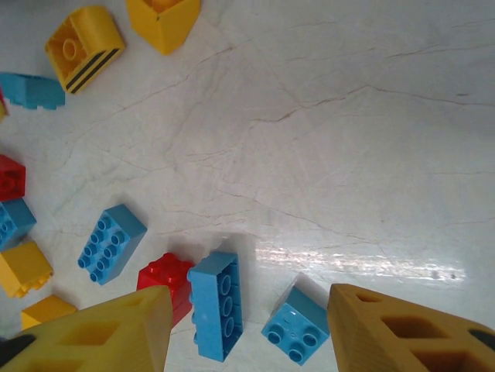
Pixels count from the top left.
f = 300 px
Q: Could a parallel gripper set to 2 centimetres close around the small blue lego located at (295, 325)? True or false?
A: False.
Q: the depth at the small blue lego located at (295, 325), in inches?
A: Somewhere near 7 inches.
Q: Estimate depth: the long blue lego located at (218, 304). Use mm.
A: 189 millimetres.
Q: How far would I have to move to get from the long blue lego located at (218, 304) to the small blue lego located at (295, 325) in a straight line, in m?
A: Estimated: 0.05 metres.
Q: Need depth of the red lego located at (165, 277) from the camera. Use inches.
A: Depth: 8 inches.
